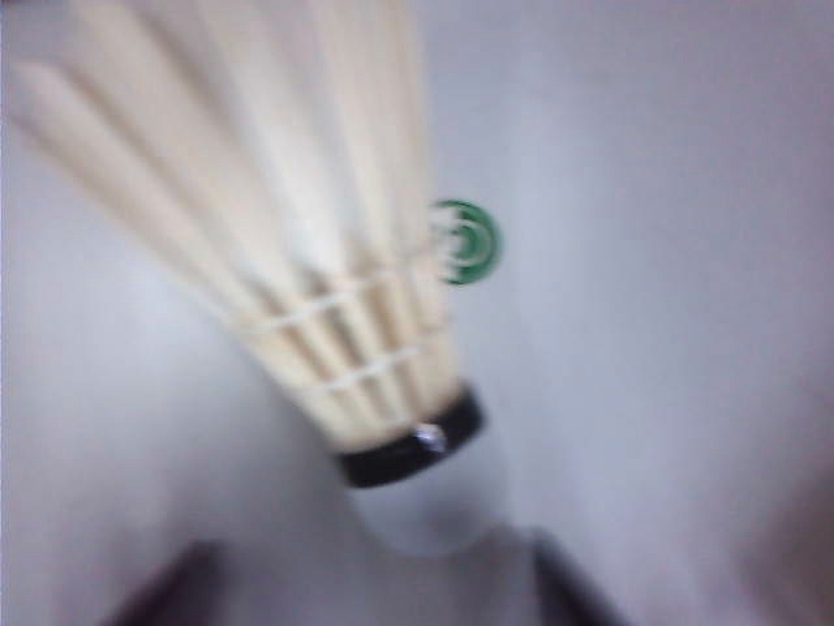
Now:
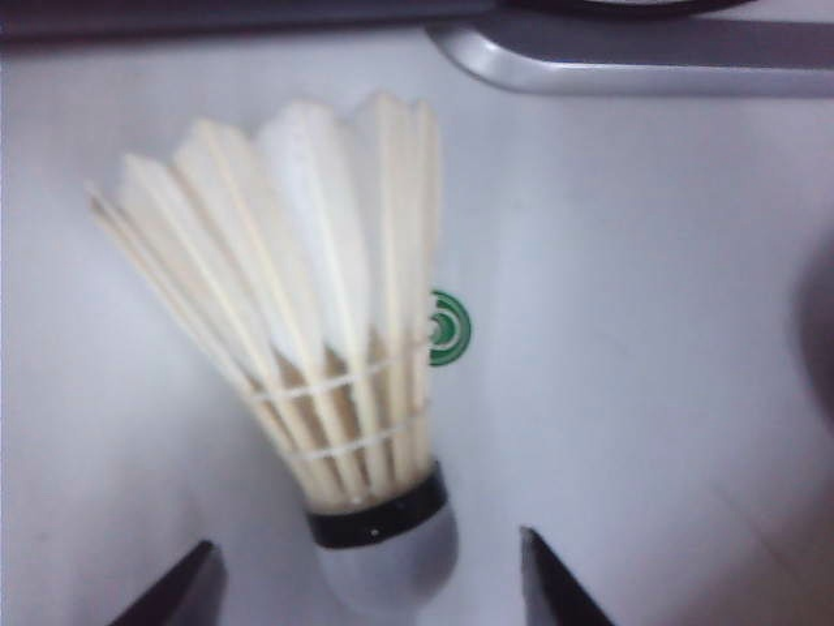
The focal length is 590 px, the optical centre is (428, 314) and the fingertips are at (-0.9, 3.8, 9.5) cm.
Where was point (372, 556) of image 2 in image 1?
[410, 489]
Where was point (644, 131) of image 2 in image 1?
out of view
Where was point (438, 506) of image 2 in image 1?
[479, 430]
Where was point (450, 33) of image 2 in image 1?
out of view
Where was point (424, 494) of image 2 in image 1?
[459, 419]
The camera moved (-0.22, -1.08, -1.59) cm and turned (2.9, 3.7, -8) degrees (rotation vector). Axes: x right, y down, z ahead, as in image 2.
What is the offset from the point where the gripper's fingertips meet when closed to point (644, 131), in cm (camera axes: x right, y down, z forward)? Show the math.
In image 1: out of view, so can't triangulate
Depth ≈ 16.0 cm
Right of the camera = (x − centre x) × depth ÷ focal length = (644 − 428) × 16.0 ÷ 590 = 5.9 cm
Down from the camera = (y − centre y) × depth ÷ focal length = (131 − 314) × 16.0 ÷ 590 = -5.0 cm
Offset = (right, down, depth) − fingertips = (5.9, -5.0, 16.0) − (-0.9, 3.8, 9.5) = (6.8, -8.8, 6.5) cm
Would the fingertips close on that exact spot? no
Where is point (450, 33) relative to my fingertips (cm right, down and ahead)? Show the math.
In image 1: out of view, so can't triangulate
Depth ≈ 15.0 cm
Right of the camera = (x − centre x) × depth ÷ focal length = (450 − 428) × 15.0 ÷ 590 = 0.6 cm
Down from the camera = (y − centre y) × depth ÷ focal length = (33 − 314) × 15.0 ÷ 590 = -7.1 cm
Offset = (right, down, depth) − fingertips = (0.6, -7.1, 15.0) − (-0.9, 3.8, 9.5) = (1.5, -10.9, 5.5) cm
Would the fingertips close on that exact spot? no
